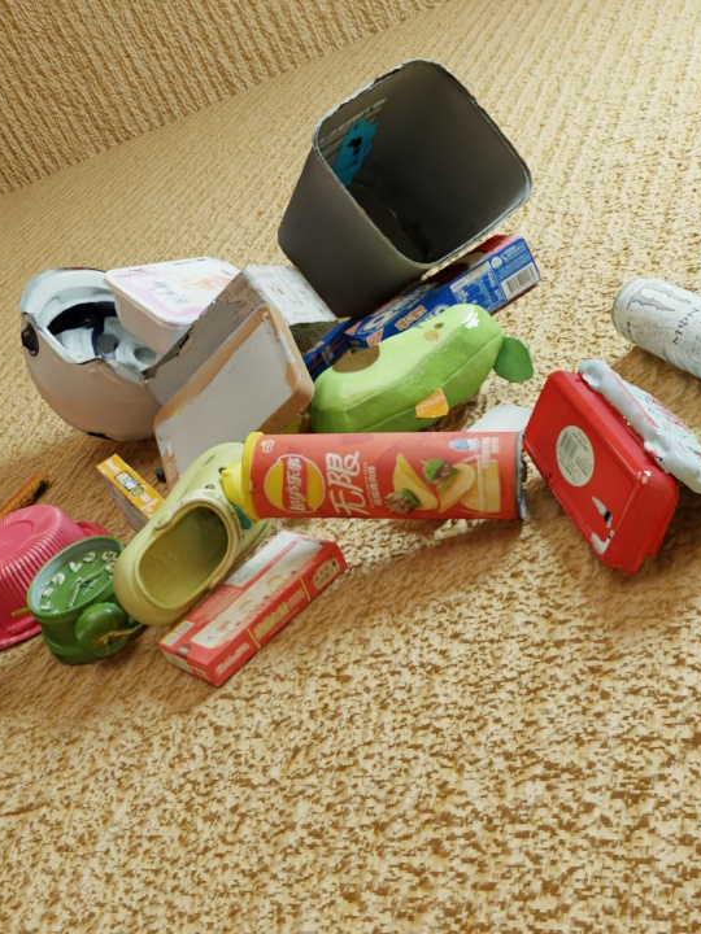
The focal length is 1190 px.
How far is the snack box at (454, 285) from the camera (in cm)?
124.3
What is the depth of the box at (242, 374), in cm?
116.6
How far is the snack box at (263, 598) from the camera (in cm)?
96.6
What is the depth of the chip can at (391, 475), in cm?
92.9
